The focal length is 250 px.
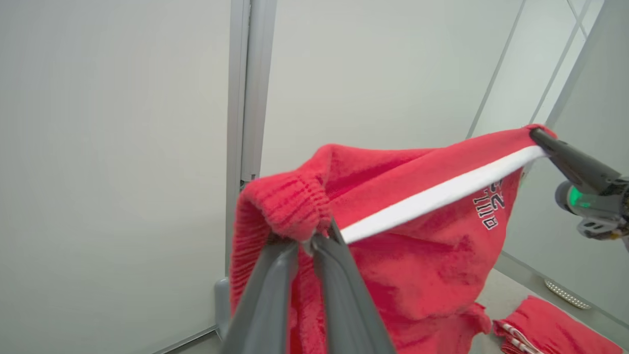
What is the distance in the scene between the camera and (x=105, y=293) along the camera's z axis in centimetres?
42.5

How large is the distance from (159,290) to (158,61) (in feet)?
1.432

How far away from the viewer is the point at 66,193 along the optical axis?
33.5 centimetres

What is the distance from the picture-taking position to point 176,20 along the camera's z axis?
0.343m

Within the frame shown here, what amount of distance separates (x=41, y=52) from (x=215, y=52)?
8.20 inches

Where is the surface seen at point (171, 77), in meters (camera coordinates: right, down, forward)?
(-0.213, -0.148, 0.369)

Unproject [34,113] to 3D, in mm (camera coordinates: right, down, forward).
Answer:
(-342, -78, 284)

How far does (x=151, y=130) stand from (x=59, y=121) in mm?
107

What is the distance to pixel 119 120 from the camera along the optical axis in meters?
0.347

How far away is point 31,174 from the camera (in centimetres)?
30.2

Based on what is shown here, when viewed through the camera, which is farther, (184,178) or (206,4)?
(184,178)

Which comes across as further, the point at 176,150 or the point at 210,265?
the point at 210,265

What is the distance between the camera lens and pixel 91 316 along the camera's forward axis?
0.422 m

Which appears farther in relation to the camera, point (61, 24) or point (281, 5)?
point (281, 5)

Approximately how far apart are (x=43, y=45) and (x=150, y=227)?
0.970ft

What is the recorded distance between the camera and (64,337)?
404 millimetres

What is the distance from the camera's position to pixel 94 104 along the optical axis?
320 millimetres
